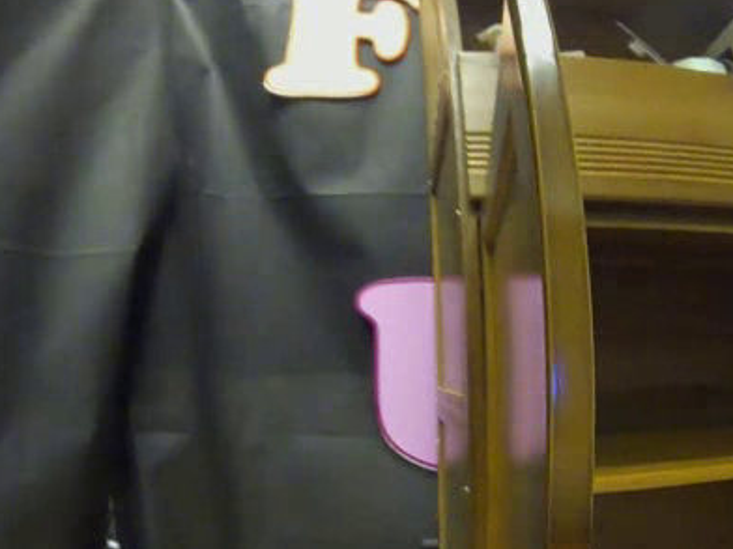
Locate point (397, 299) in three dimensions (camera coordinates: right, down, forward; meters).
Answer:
(0.041, 0.037, 0.790)

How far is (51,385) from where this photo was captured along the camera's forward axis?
49.7 cm

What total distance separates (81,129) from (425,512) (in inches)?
27.77

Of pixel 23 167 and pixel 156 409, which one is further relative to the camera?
pixel 156 409

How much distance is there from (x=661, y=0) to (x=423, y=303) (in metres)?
0.682

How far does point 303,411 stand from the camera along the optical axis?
786 millimetres

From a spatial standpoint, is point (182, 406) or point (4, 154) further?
point (182, 406)

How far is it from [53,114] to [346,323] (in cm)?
48.0

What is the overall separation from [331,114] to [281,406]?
1.574 feet

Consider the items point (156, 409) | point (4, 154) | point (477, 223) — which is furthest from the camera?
point (156, 409)

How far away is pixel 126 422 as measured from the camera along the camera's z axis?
2.232ft

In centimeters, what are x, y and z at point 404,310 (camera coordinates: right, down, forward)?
(5.1, 5.4, 78.6)

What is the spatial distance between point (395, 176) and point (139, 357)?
0.441m

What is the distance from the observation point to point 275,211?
2.740 ft

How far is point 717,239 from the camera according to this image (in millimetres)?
459

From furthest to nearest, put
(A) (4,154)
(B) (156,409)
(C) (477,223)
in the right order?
(B) (156,409), (A) (4,154), (C) (477,223)

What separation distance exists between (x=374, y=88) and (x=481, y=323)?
1.890 feet

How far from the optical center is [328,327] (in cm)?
80.2

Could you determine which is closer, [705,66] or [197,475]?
[705,66]

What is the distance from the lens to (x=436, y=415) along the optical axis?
2.488ft

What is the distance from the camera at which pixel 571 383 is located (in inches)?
6.96

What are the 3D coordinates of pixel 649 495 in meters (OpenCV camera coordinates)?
(0.412, 0.350, 0.736)

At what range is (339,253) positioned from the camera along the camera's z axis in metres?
0.817
